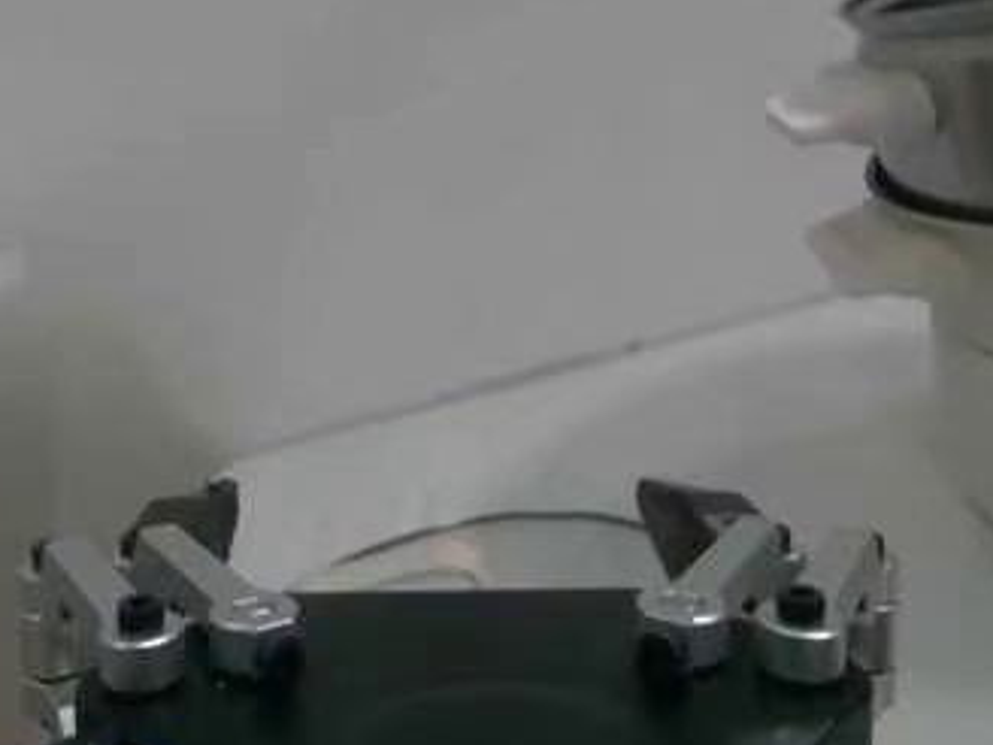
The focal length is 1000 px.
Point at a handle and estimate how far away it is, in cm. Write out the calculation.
Location: (858, 104)
Endpoints: (767, 101), (933, 109)
Span in pixels = √((933 − 767)² + (109 − 101)²) = 166 px
True span ≈ 6.3 cm
Distance from the camera = focal length × true span ÷ span in pixels = 1000 × 6.3 ÷ 166 = 38.0 cm
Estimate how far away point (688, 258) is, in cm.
70.3
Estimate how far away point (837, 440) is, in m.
0.512
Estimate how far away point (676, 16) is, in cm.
66.7
